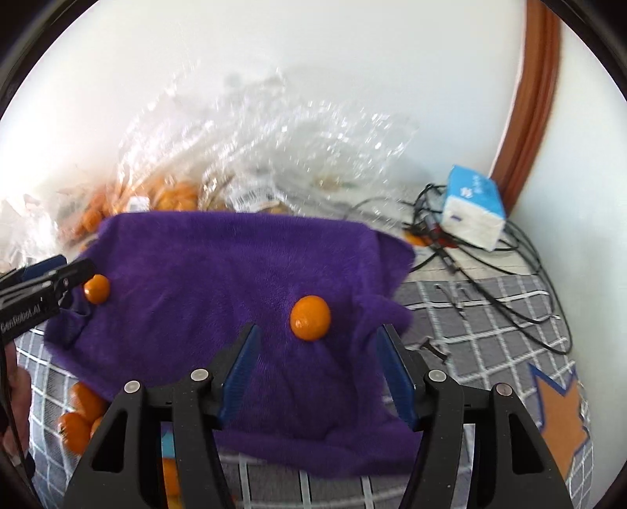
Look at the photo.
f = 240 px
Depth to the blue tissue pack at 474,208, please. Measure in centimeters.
25.3 centimeters
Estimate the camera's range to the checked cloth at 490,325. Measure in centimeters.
20.2 centimeters
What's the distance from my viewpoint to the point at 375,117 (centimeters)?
21.8 centimeters
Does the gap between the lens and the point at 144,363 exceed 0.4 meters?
Nope
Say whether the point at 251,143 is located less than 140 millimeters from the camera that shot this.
Nope
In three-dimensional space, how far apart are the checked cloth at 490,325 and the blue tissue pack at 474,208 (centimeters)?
14.6 centimeters
